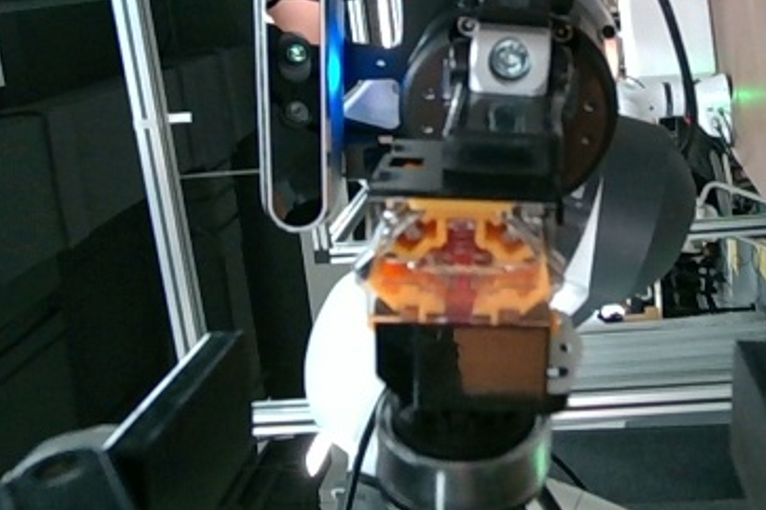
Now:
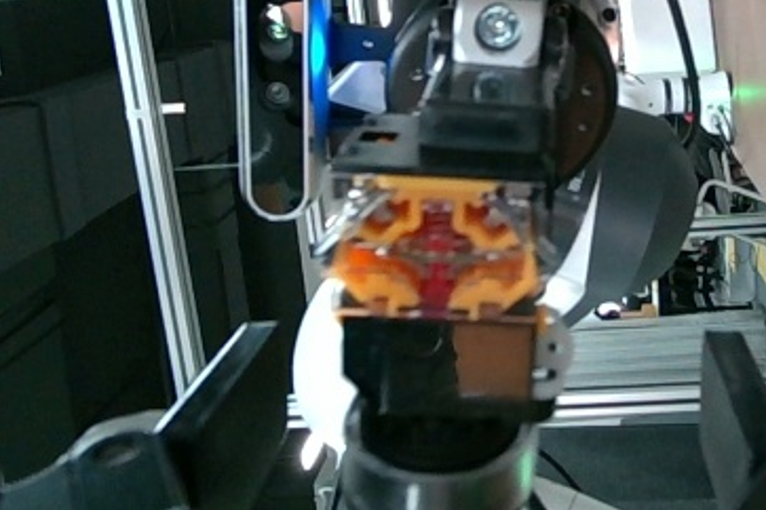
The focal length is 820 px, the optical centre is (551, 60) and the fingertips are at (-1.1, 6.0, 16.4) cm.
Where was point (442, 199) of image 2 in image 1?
[465, 218]
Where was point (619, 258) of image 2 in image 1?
[621, 261]
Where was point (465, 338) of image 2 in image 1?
[487, 340]
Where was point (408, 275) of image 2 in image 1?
[435, 285]
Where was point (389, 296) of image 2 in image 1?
[419, 304]
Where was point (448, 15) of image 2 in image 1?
[464, 47]
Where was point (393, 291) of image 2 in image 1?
[422, 300]
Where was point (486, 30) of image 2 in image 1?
[499, 62]
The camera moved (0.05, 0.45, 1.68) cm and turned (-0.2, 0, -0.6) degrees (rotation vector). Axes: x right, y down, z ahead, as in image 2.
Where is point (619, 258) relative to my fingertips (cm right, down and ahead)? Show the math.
Same point in image 1: (621, 261)
Lens distortion: small
Corrected for the turn = (621, 261) rotated by (0.2, 0, 0.6) degrees = (619, 259)
Disparity in y = 259 - 258 = 1 px, too small to triangulate
Depth by eye ~ 40.2 cm
Right of the camera = (x - centre x) * depth / focal length = (619 - 551) * 40.2 / 820 = 3.3 cm
Down from the camera = (y - centre y) * depth / focal length = (258 - 60) * 40.2 / 820 = 9.7 cm
Offset = (right, down, depth) - fingertips = (3.3, 9.7, 40.2) - (-1.1, 6.0, 16.4) = (4.4, 3.7, 23.8) cm
Would closing now pinch that exact spot? no
